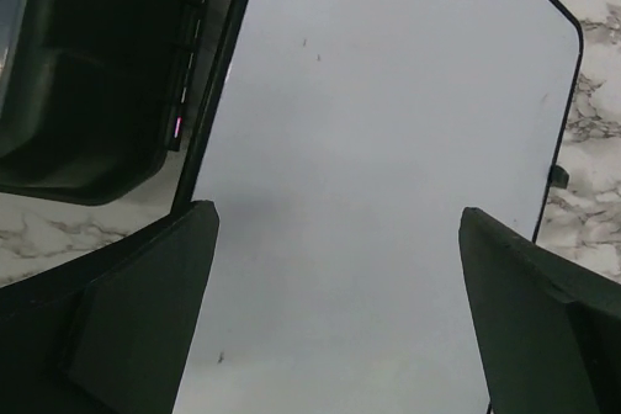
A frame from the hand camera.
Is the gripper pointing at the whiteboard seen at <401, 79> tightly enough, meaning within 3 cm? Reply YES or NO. NO
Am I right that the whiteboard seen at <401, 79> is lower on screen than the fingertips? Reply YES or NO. NO.
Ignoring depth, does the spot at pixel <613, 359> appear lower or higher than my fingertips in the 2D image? In the 2D image, the spot at pixel <613, 359> appears lower than the fingertips.
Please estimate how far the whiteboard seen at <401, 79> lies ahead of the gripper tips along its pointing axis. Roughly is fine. Close to 5 in.
